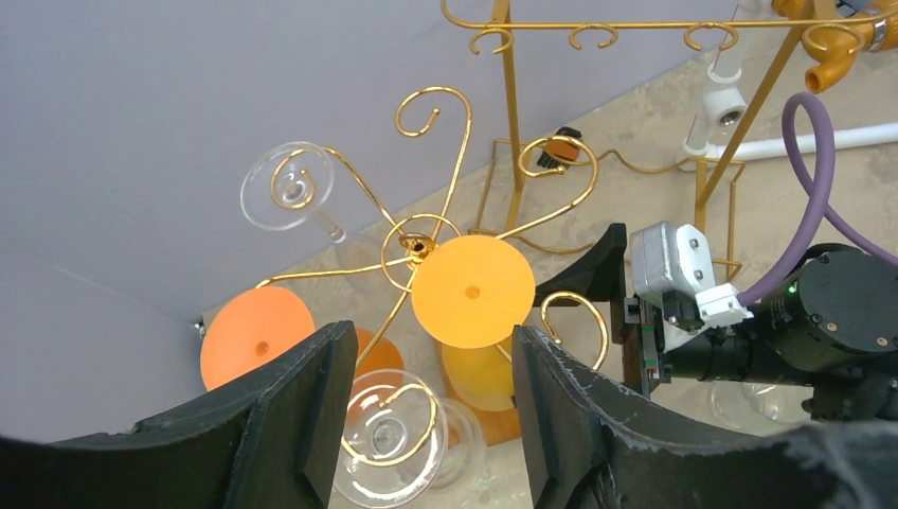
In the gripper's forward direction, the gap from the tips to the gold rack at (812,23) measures 27.3 cm.
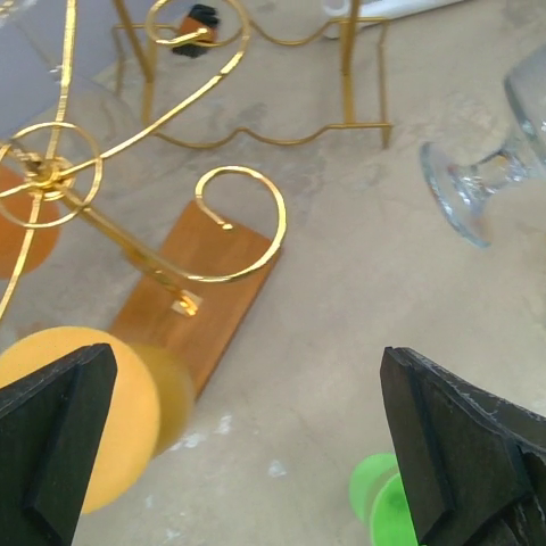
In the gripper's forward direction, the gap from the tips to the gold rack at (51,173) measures 11.7 cm.
